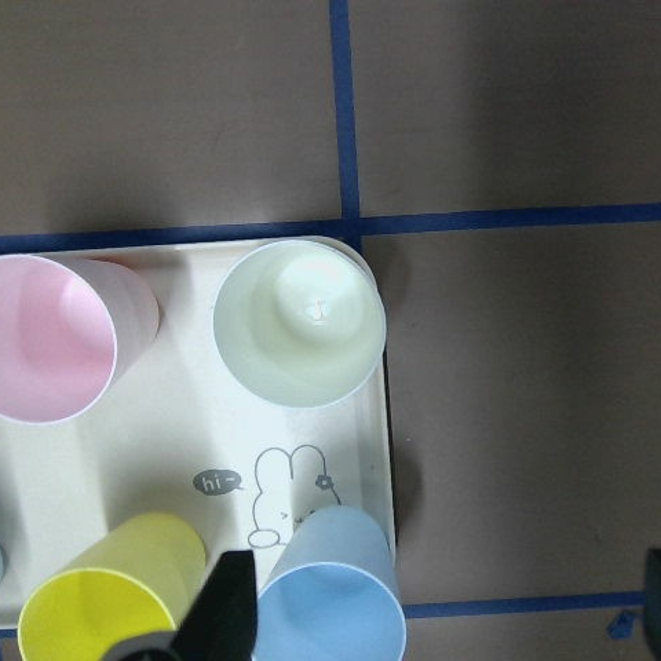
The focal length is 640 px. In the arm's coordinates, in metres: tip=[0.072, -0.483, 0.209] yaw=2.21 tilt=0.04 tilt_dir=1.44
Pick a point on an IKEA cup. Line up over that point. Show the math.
IKEA cup: at (298, 310)
Spot straight below the gripper: (420, 379)
Gap right in the picture ≈ -0.069 m
Gap up in the picture ≈ 0.044 m
Picture right, in the arm's axes = (cos(yaw), sin(yaw)) = (cos(2.21), sin(2.21)) = (-0.597, 0.803)
Picture up, in the arm's axes = (-sin(yaw), cos(yaw)) = (-0.803, -0.597)
Move = gap right × picture right + gap up × picture up = -0.069 × (-0.597, 0.803) + 0.044 × (-0.803, -0.597) = (0.006, -0.082) m
New position = tip + move = (0.072, -0.483) + (0.006, -0.082) = (0.078, -0.565) m
Length of the move = √(0.006² + (-0.082)²) = 0.082 m
Lined up to begin with (within 0.02 m)? 0.082 ≥ 0.02, so no
